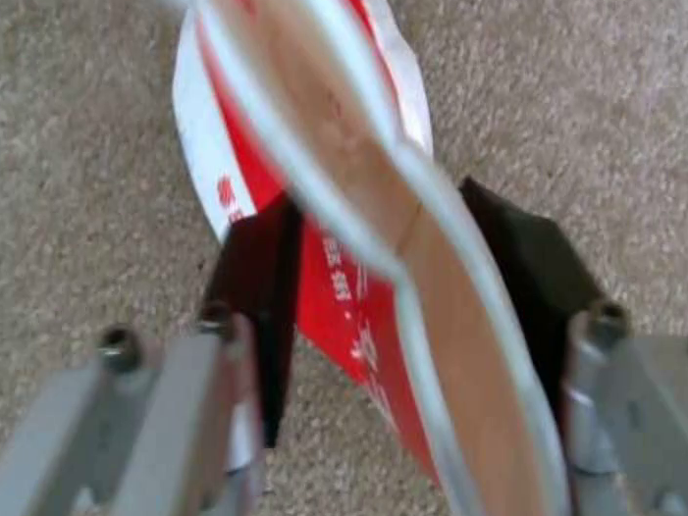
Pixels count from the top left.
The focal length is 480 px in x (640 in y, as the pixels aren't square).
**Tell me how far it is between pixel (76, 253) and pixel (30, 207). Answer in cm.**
1.9

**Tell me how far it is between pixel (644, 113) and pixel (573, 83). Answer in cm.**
3.2

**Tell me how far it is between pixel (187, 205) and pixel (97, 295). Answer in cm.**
3.6

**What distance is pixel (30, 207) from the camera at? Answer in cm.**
15.6

